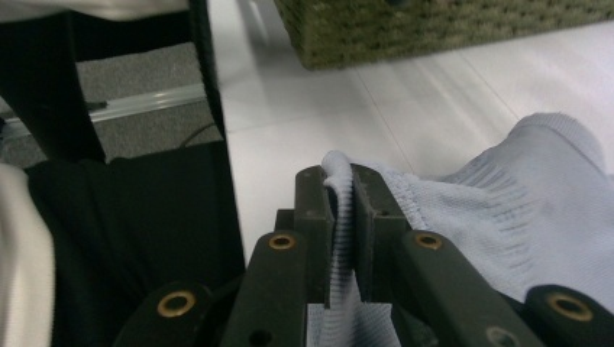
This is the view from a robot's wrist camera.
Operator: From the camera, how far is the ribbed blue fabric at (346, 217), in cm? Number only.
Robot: 9.3
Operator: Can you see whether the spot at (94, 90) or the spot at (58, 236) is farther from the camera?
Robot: spot at (94, 90)
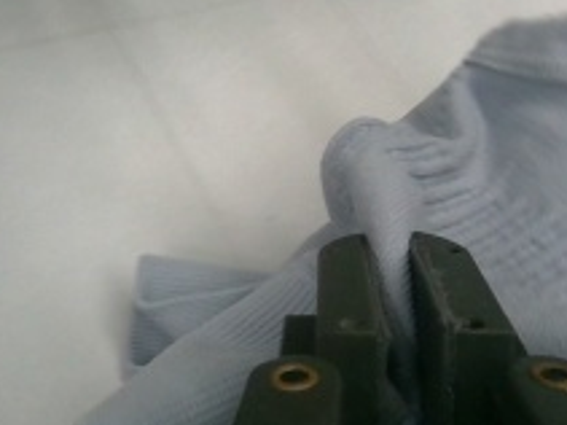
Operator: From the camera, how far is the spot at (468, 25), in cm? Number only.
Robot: 26.1
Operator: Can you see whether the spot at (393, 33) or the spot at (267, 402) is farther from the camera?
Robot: spot at (393, 33)
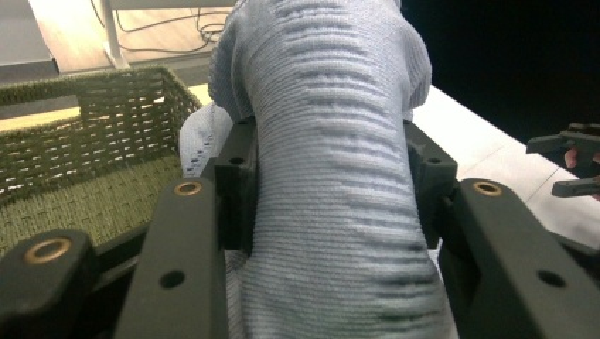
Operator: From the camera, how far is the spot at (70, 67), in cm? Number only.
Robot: 150.9
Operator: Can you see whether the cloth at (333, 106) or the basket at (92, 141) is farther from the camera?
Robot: basket
